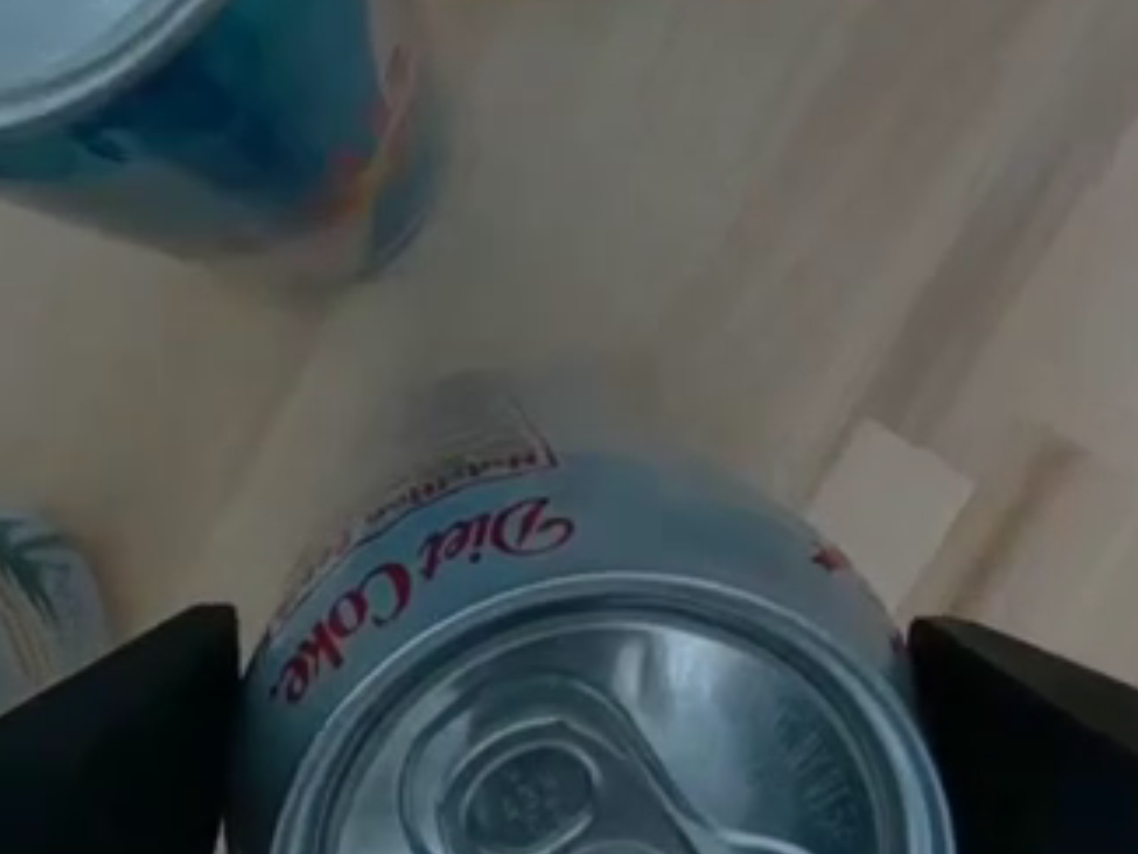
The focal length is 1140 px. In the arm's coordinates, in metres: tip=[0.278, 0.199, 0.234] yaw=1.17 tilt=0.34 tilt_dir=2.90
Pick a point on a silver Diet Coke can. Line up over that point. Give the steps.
Silver Diet Coke can: at (593, 775)
Spot straight below the gripper: (605, 674)
Error right in the image ~ -0.001 m
Error up in the image ~ -0.005 m
Image right, in the arm's axes = (cos(yaw), sin(yaw)) = (cos(1.17), sin(1.17)) = (0.390, 0.921)
Image up, in the arm's axes = (-sin(yaw), cos(yaw)) = (-0.921, 0.390)
Move = error right * image right + error up * image up = -0.001 * (0.390, 0.921) + (-0.005) * (-0.921, 0.390) = (0.004, -0.003) m
New position = tip + move = (0.278, 0.199) + (0.004, -0.003) = (0.282, 0.196) m
Distance to move = sqrt(0.004**2 + (-0.003)**2) = 0.005 m
Lined up to begin with (within 0.02 m)? 0.005 < 0.02, so yes
